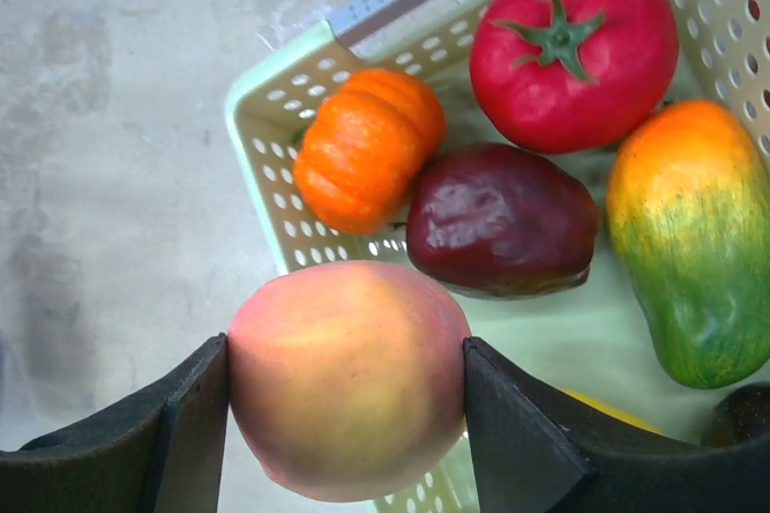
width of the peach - 61 mm
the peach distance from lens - 122 mm
